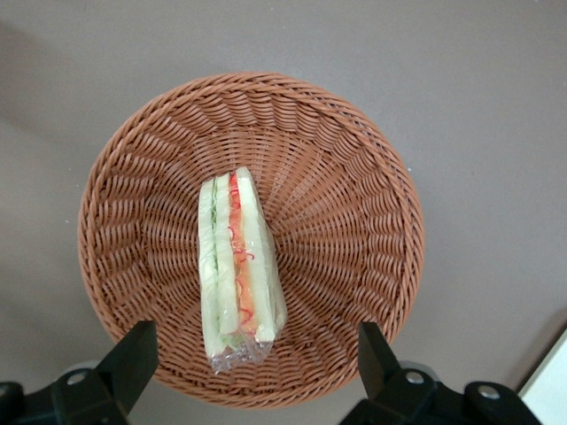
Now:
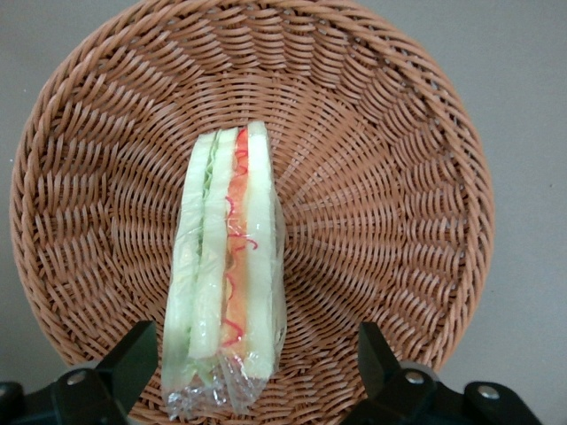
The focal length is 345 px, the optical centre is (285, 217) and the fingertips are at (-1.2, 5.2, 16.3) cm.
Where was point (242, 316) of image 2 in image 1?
[250, 304]
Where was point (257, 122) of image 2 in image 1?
[242, 167]
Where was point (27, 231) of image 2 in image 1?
[93, 271]
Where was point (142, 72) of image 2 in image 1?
[155, 146]
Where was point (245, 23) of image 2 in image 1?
[222, 102]
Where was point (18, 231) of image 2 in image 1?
[86, 272]
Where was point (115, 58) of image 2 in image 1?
[136, 142]
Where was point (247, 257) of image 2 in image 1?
[248, 265]
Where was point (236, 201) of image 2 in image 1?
[235, 228]
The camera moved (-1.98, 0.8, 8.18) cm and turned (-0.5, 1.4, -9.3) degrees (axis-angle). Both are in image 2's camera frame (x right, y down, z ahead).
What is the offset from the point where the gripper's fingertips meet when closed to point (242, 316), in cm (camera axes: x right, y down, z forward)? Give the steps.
Match in image 1: (250, 304)
Lens distortion: small
Corrected for the turn = (250, 304) rotated by (0.5, -1.4, 9.3) degrees = (228, 294)
Parallax in y = 294 − 316 = -22 px
Pixels from centre = 294 − 217 = 77 px
Depth = (focal length × move down − pixels from centre × move ahead) ÷ parallax = (345 × 0.8 − 77 × 8.18) ÷ (-22) = (276 − 629.86) ÷ (-22) = -353.86 ÷ (-22) = 16.1 cm
Right of the camera = (x − centre x) × depth ÷ focal length = (242 − 285) × 16.1 ÷ 345 = -2.0 cm
Down from the camera = (y − centre y) × depth ÷ focal length = (316 − 217) × 16.1 ÷ 345 = 4.6 cm
From the fingertips = (right, down, depth) − fingertips = (-2.0, 4.6, 16.1) − (-1.2, 5.2, 16.3) = (-0.8, -0.6, -0.2) cm
Between the fingers? yes
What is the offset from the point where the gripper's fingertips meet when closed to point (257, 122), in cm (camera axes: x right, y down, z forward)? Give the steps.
Match in image 1: (242, 167)
Lens distortion: small
Corrected for the turn = (242, 167) rotated by (0.5, -1.4, 9.3) degrees = (242, 157)
Parallax in y = 157 − 122 = 35 px
Pixels from centre = 157 − 217 = -60 px
Depth = (focal length × move down − pixels from centre × move ahead) ÷ parallax = (345 × 0.8 − (-60) × 8.18) ÷ 35 = (276 − (-490.8)) ÷ 35 = 766.8 ÷ 35 = 21.9 cm
Right of the camera = (x − centre x) × depth ÷ focal length = (257 − 285) × 21.9 ÷ 345 = -1.8 cm
Down from the camera = (y − centre y) × depth ÷ focal length = (122 − 217) × 21.9 ÷ 345 = -6.0 cm
From the fingertips = (right, down, depth) − fingertips = (-1.8, -6.0, 21.9) − (-1.2, 5.2, 16.3) = (-0.6, -11.2, 5.6) cm
Between the fingers? no
